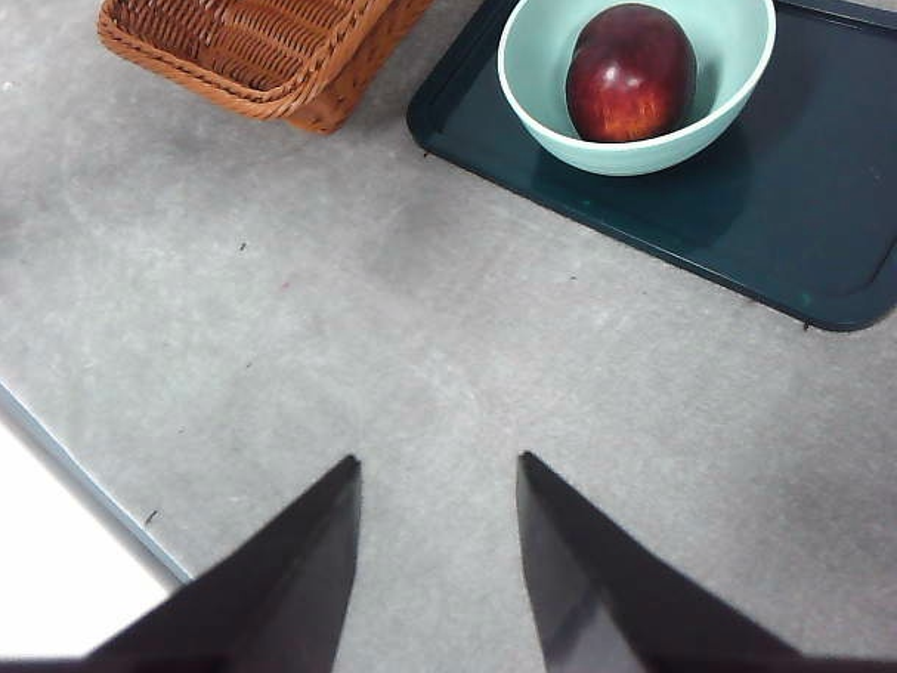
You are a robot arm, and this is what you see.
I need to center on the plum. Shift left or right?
Right.
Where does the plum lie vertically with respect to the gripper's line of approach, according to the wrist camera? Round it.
Up 7 centimetres.
